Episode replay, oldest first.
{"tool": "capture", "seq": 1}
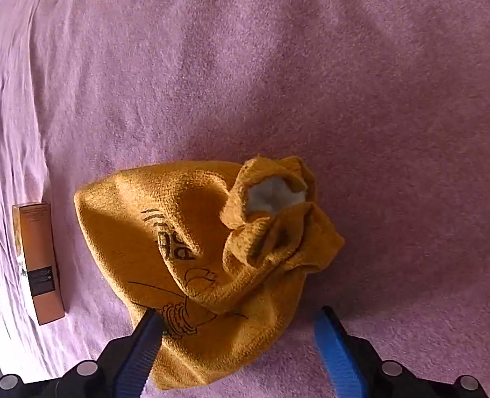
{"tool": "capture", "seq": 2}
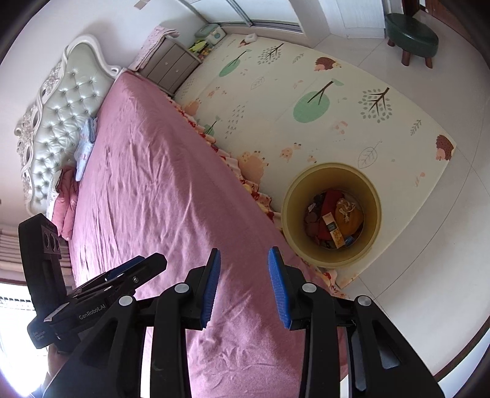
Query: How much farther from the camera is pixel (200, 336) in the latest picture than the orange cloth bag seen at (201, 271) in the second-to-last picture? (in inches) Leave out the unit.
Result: 7.6
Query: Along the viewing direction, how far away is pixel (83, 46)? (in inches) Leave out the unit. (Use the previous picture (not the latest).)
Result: 7.6
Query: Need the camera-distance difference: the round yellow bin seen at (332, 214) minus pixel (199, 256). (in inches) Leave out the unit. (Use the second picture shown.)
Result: 11.0
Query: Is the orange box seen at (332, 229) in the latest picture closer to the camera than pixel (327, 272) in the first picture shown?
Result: no
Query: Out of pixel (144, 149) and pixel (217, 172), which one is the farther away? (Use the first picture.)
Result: pixel (144, 149)
